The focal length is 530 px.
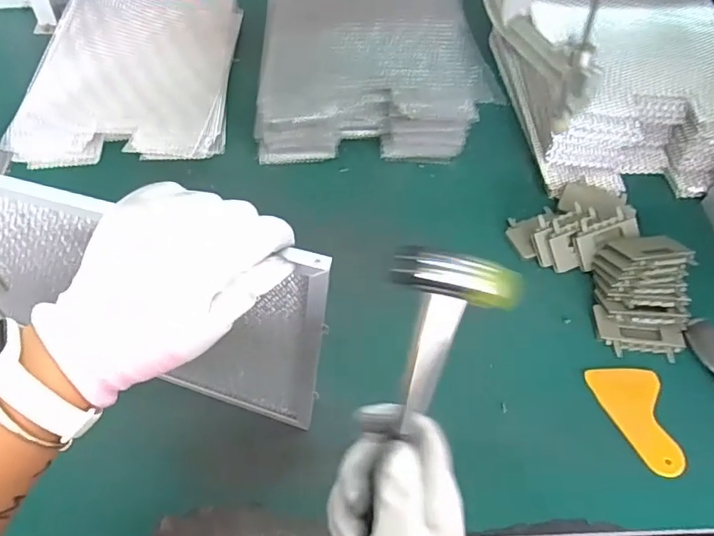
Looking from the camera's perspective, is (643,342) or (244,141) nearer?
(643,342)

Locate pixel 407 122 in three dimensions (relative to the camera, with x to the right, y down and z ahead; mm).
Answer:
(60, -181, 664)

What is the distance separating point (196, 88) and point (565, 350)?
1.884 feet

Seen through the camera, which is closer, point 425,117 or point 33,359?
point 33,359

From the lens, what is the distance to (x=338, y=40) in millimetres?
690

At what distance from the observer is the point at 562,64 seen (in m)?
0.285

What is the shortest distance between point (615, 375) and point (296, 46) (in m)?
0.532

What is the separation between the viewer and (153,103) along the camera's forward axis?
0.687 meters

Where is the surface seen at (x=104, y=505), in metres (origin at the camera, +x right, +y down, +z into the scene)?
(-0.231, 0.216, 0.469)

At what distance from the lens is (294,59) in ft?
2.212

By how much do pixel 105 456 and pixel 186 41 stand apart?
0.581 m

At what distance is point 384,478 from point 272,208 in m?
0.432

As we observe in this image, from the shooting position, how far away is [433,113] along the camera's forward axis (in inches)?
24.88

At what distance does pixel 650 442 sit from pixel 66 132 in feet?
2.392

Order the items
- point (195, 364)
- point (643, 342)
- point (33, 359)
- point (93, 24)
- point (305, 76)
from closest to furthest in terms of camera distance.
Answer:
point (33, 359) → point (195, 364) → point (643, 342) → point (305, 76) → point (93, 24)

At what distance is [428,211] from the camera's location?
0.679 metres

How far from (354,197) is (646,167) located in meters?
0.382

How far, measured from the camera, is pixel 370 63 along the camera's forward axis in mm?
666

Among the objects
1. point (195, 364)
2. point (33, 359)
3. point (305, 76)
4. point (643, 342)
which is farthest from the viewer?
point (305, 76)

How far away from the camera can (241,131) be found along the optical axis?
0.697 metres

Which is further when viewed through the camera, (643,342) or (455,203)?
(455,203)

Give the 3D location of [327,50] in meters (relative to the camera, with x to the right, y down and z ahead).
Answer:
(-0.041, -0.285, 0.682)

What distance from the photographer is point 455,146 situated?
2.266ft
